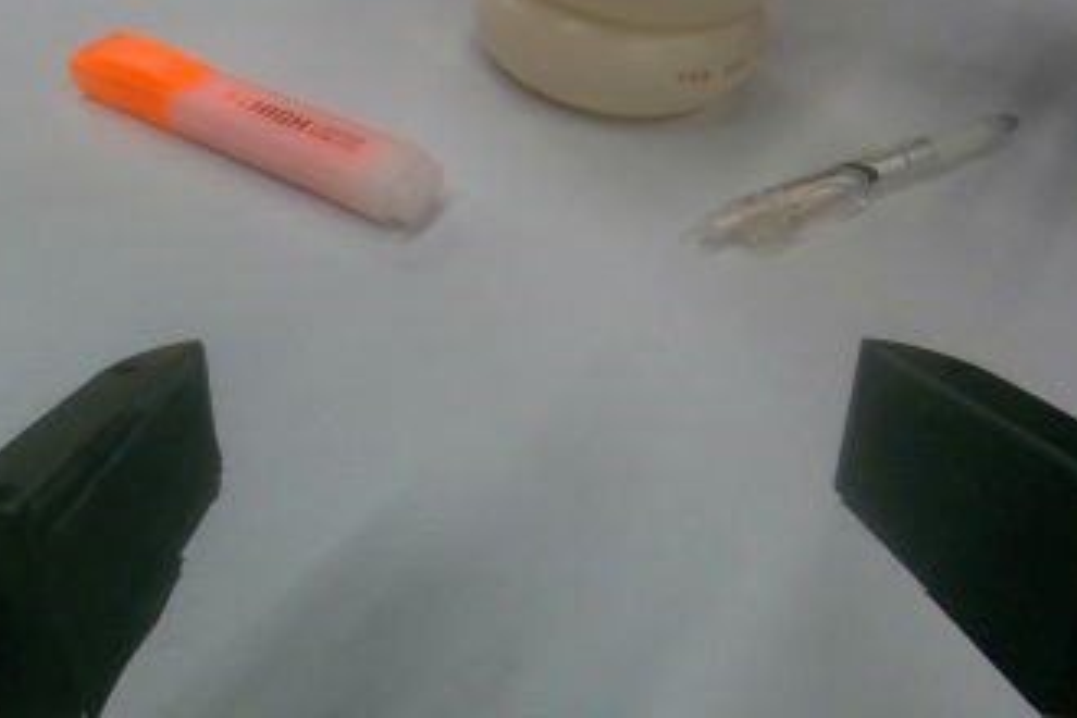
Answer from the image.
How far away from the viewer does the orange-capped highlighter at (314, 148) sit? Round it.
19 centimetres
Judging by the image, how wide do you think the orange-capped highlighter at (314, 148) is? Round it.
2 centimetres
